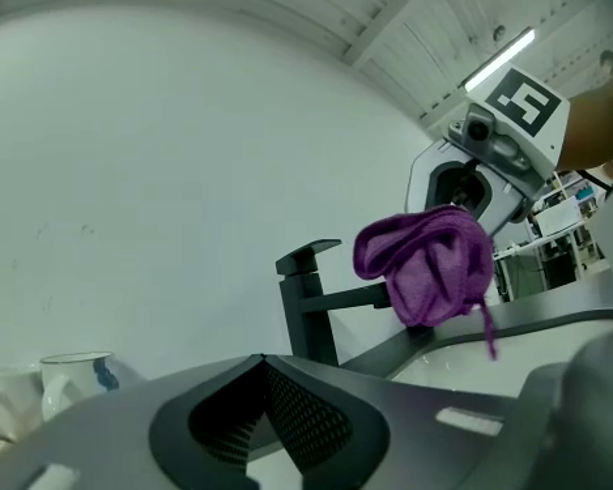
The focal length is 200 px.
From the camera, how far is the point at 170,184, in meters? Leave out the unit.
0.254

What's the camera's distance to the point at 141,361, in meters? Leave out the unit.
0.155

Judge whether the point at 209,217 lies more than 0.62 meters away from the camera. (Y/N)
N.

